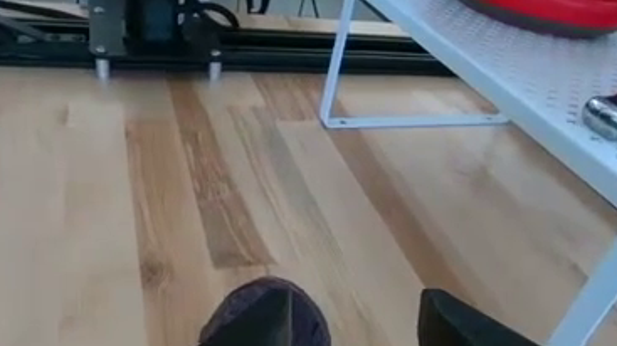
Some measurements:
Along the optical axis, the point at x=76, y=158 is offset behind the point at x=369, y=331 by 10 centimetres.
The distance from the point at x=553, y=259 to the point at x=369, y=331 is 17 centimetres.
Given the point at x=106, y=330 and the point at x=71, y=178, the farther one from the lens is the point at x=71, y=178.
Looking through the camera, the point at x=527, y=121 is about 27 centimetres away.
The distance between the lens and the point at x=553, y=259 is 40 centimetres.
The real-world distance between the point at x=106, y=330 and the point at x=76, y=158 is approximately 17 centimetres.
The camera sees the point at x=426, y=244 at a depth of 39 centimetres.
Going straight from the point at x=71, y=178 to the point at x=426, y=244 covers 26 centimetres.
